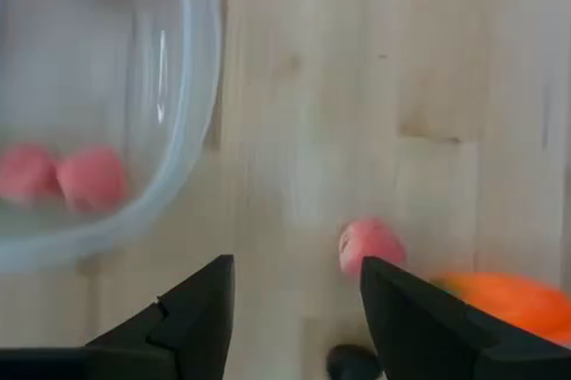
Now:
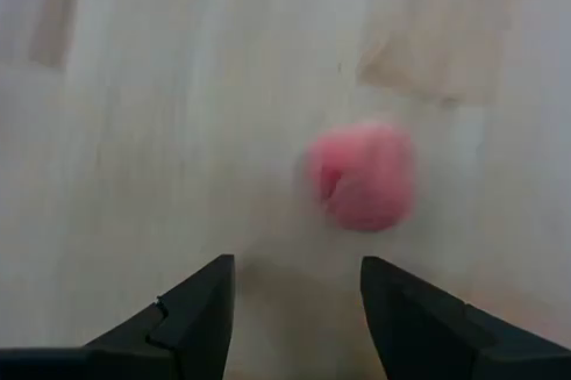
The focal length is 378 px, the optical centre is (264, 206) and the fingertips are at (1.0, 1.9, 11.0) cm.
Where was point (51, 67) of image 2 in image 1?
[213, 150]
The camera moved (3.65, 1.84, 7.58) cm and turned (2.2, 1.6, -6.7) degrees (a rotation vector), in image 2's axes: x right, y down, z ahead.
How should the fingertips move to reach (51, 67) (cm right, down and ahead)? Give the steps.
In image 1: (213, 150)
Lens distortion: small
Corrected for the turn = (213, 150) rotated by (-2.2, -1.6, 6.7) degrees = (209, 158)
Disparity in x = 209 - 51 = 158 px
Pixels from centre = 209 - 264 = -55 px
Depth = (focal length * move right - pixels from centre * move ahead) / disparity = (378 * 3.65 - (-55) * 7.58) / 158 = (1379.7 - (-416.9)) / 158 = 1796.6 / 158 = 11.4 cm
Right of the camera = (x - centre x) * depth / focal length = (51 - 264) * 11.4 / 378 = -6.4 cm
Down from the camera = (y - centre y) * depth / focal length = (67 - 206) * 11.4 / 378 = -4.2 cm
From the fingertips = (right, down, depth) - fingertips = (-6.4, -4.2, 11.4) - (1.0, 1.9, 11.0) = (-7.4, -6.1, 0.4) cm
Between the fingers? no
